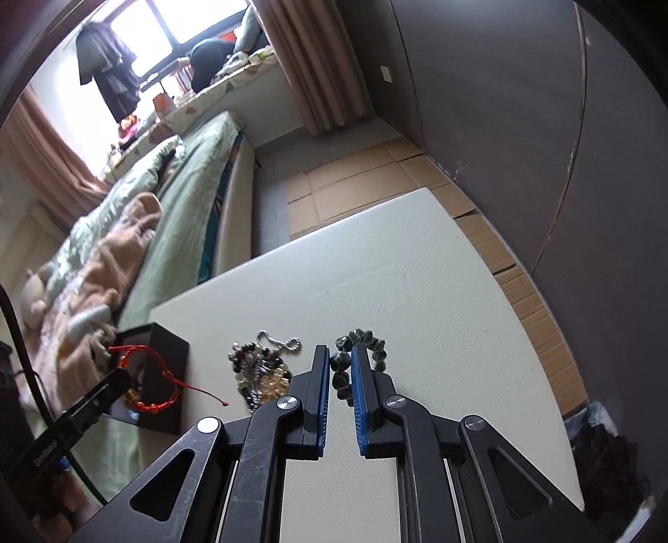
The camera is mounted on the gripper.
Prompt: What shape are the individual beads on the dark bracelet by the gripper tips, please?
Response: Round

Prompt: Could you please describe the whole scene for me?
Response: A dark two-jawed gripper reaches over a pale table that holds a beaded bracelet, a small pile of other jewellery and an open black box with a red cord. Behind the table is a bed with green bedding and a pink blanket, beneath a bright window with pinkish-brown curtains. Flattened cardboard covers part of the floor beside a dark grey wall or panel.

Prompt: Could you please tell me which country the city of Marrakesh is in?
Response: Marrakesh is in Morocco.

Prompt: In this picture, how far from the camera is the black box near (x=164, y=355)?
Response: It's about 22.8 cm away.

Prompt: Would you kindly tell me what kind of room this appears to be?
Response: It appears to be a bedroom.

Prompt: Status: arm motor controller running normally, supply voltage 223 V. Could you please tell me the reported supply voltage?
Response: 223 V

